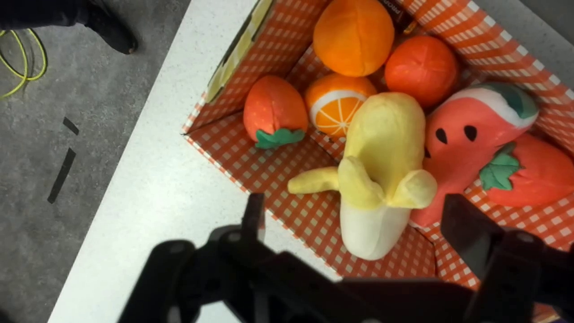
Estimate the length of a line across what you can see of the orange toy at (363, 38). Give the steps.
Physical span ≈ 5.5 cm
Edge pixels: (313, 38), (393, 38)
Span in the image = 393 - 313 = 80 px
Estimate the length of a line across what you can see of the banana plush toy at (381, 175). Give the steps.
Physical span ≈ 6.4 cm
Edge pixels: (346, 141), (416, 208)
Span in the image = √((416 - 346)² + (208 - 141)²) = 97 px
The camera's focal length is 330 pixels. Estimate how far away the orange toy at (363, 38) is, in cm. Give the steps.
Depth = focal length × physical span / span in the image = 330 × 5.5 / 80 = 22.7 cm
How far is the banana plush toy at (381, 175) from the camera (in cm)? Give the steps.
Depth = focal length × physical span / span in the image = 330 × 6.4 / 97 = 21.8 cm
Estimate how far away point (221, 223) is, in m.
0.40
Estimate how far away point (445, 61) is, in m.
0.21
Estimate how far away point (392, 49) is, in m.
0.24
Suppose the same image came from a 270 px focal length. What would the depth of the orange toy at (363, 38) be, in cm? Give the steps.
Depth = focal length × physical span / span in the image = 270 × 5.5 / 80 = 18.6 cm
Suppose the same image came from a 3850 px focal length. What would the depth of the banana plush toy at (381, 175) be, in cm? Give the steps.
Depth = focal length × physical span / span in the image = 3850 × 6.4 / 97 = 254.0 cm
